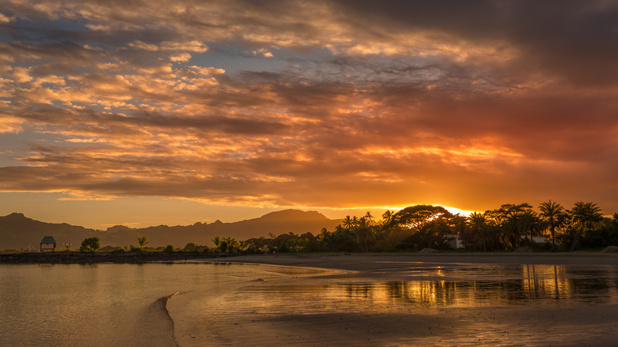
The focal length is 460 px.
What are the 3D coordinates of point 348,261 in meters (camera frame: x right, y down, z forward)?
(6.72, 14.95, 78.00)

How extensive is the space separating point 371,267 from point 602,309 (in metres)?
41.8

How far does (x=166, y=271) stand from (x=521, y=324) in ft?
201

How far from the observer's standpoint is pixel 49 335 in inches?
697

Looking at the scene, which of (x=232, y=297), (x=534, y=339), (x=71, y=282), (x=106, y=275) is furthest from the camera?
(x=106, y=275)

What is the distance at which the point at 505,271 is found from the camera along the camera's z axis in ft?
147

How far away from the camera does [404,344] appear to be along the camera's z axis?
43.2ft

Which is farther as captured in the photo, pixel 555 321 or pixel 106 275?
pixel 106 275

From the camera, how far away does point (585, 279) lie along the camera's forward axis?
32.2m

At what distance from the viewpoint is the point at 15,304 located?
28906 mm

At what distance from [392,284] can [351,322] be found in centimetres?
1659

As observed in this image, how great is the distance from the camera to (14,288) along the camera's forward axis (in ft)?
142

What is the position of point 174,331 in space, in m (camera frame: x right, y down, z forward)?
(-4.96, 5.82, 17.00)

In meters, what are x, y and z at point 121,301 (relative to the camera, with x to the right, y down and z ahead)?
(-12.06, 8.23, 29.70)

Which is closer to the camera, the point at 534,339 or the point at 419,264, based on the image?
the point at 534,339

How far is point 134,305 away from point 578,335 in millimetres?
22608

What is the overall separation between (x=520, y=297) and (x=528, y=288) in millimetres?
4783

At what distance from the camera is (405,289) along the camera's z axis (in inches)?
1129

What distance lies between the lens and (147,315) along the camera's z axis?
22109 millimetres

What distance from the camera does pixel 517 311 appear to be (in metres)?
18.3

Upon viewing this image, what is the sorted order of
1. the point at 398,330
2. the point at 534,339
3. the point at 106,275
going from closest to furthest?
the point at 534,339 → the point at 398,330 → the point at 106,275

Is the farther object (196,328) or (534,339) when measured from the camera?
(196,328)

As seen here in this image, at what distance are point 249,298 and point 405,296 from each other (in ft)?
28.6
